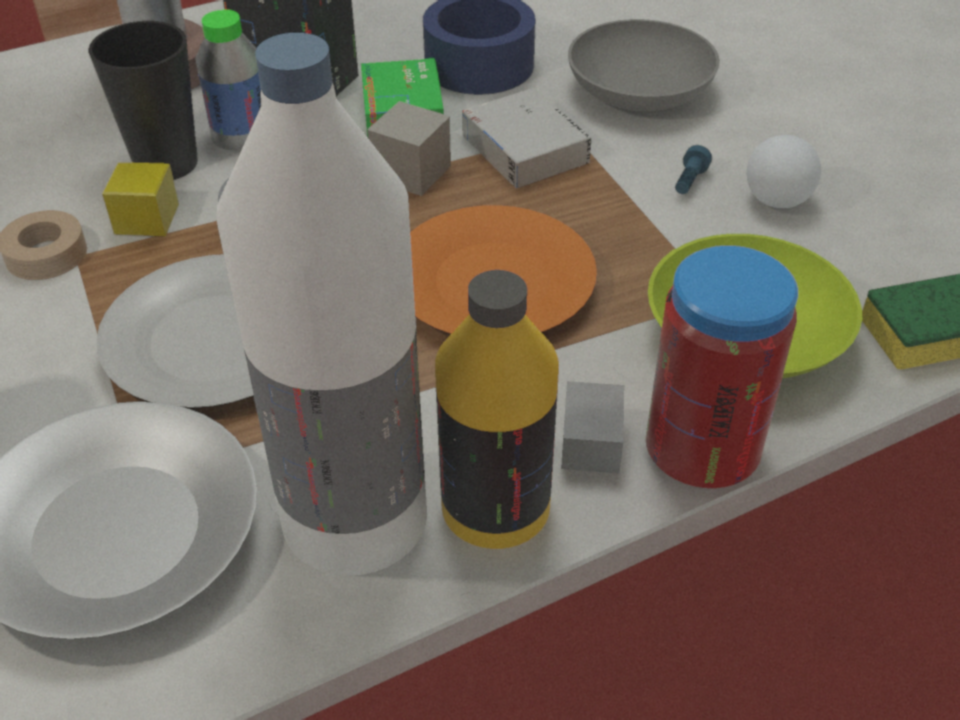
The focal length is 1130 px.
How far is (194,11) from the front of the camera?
113.3cm

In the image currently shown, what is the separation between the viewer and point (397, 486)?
0.615m

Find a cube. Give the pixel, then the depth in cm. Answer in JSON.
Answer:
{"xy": [141, 199], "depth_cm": 85.0}

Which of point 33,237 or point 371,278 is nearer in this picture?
point 371,278

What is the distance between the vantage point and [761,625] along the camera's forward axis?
1.526 meters

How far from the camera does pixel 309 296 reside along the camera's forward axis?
50.1 cm

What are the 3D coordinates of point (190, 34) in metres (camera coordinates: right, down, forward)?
(-0.264, -0.297, 1.030)

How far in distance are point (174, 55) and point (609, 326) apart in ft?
1.273

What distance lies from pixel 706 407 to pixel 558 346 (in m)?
0.167

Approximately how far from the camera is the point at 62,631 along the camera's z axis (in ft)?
1.970

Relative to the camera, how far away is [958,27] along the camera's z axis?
3.619ft

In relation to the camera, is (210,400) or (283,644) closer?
(283,644)

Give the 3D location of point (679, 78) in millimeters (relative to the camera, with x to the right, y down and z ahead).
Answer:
(182, -257, 1028)

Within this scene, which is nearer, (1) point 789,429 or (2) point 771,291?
(2) point 771,291

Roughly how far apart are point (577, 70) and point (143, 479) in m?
0.523

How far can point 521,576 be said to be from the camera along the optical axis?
651 millimetres

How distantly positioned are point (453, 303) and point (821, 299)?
10.27 inches

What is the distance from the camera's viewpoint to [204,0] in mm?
2797
